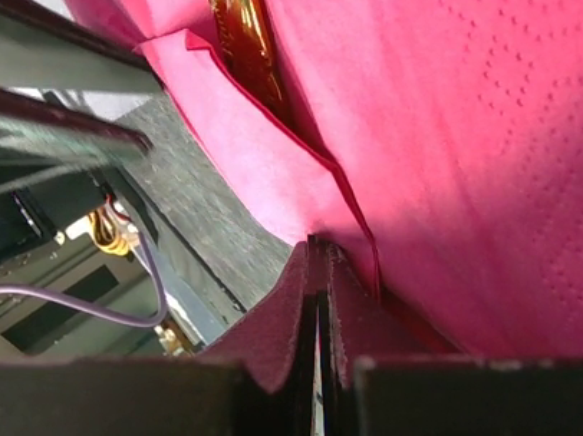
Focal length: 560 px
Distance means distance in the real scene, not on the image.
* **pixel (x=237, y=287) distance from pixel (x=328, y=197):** 22.1 centimeters
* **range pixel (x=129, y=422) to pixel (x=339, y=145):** 8.4 centimeters
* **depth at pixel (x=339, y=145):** 11.1 centimeters
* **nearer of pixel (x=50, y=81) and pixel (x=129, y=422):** pixel (x=129, y=422)
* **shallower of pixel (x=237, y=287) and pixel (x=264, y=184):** pixel (x=264, y=184)
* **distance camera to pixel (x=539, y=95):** 6.1 centimeters
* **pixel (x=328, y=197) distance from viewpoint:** 12.3 centimeters
